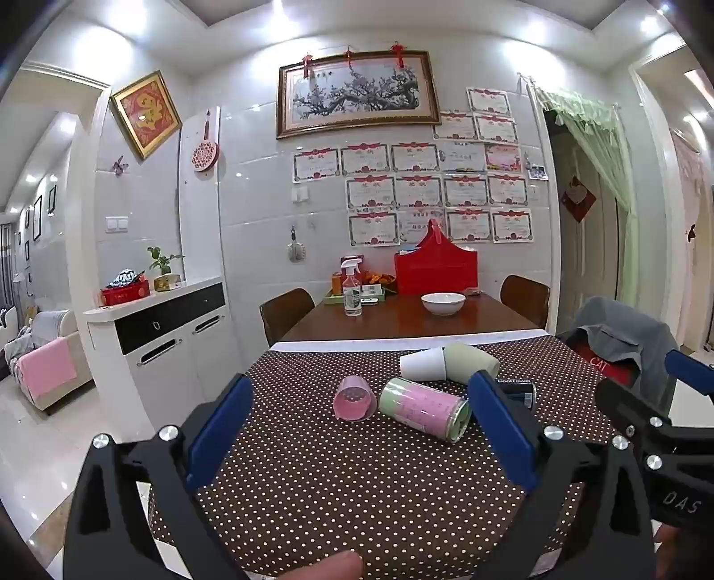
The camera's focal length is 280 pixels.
Query: Depth reading at the white cup seen at <424, 364>?
Result: 52.0 centimetres.
Query: Tell me the distance from the viewpoint to the white bowl seen at <443, 303>.
Result: 94.0 centimetres.
Query: Between the spray bottle seen at <351, 290> and the pink cup seen at <354, 398>, how far is it?
Result: 65.3 centimetres.
Query: Quick one: depth of the polka-dot tablecloth seen at <357, 482>?
Result: 29.7 centimetres.
Query: What is the distance between the camera and the pink cup seen at <354, 398>?
Result: 43.8 centimetres.
Query: How far does the camera sit from the red box seen at <435, 267>?
Result: 131.7 centimetres.
Query: Quick sanity check: the pale green cup seen at <473, 362> more than 99 centimetres out from the camera? (yes/no)
Result: No.
